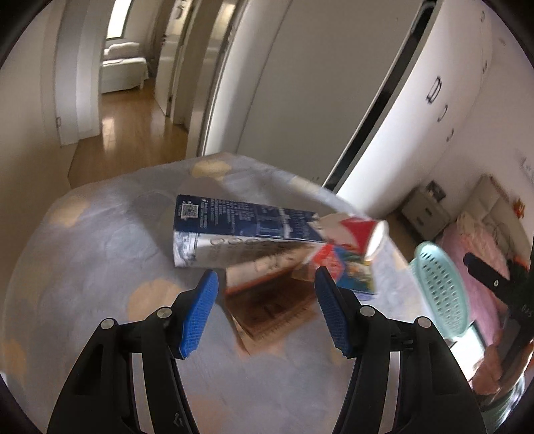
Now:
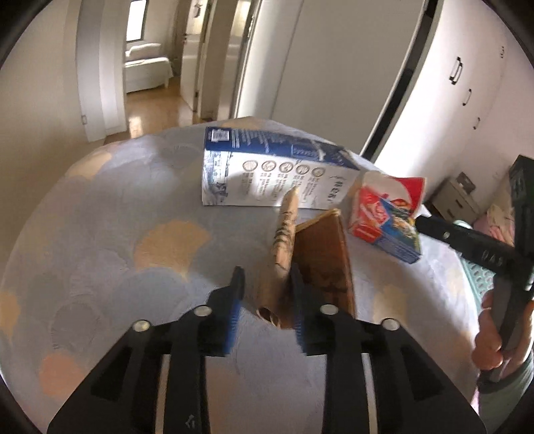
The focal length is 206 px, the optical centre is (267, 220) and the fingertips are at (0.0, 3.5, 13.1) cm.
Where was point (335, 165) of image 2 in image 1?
[300, 239]
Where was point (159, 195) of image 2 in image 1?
[136, 252]
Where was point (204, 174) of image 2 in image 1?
[175, 246]
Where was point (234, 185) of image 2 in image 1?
[202, 254]
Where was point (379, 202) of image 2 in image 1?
[334, 253]
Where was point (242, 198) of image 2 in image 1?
[211, 262]
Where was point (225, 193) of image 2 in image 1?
[195, 259]
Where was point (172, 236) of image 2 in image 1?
[152, 297]
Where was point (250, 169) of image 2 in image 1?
[217, 244]
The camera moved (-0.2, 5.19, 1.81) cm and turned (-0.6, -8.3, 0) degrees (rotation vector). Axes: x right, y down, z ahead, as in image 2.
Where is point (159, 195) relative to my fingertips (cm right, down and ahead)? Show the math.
Same point in image 1: (136, 252)
Lens distortion: too large to triangulate
Depth ≈ 17.0 cm
Right of the camera ≈ -9.9 cm
Down from the camera ≈ -2.3 cm
Offset = (right, down, depth) - fingertips = (-9.9, -2.3, 17.0) - (0.0, 3.5, 13.1) = (-9.9, -5.8, 3.9) cm
Would the fingertips close on that exact spot? no
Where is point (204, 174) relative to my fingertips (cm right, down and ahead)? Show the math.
Same point in image 1: (175, 246)
Lens distortion: small
Without the rotation = (175, 246) rotated by (0.6, 8.3, 0) degrees = (209, 243)
Shift in y = 243 - 174 = 69 px
Pixels from centre = 243 - 220 = 23 px
Depth = (focal length * move down - pixels from centre * move ahead) / shift = (206 * 5.19 - 23 * 1.81) / 69 = (1069.14 - 41.63) / 69 = 1027.51 / 69 = 14.9 cm
Right of the camera ≈ -4.8 cm
Down from the camera ≈ -3.5 cm
Offset = (right, down, depth) - fingertips = (-4.8, -3.5, 14.9) - (0.0, 3.5, 13.1) = (-4.8, -7.0, 1.8) cm
Would the fingertips close on that exact spot? no
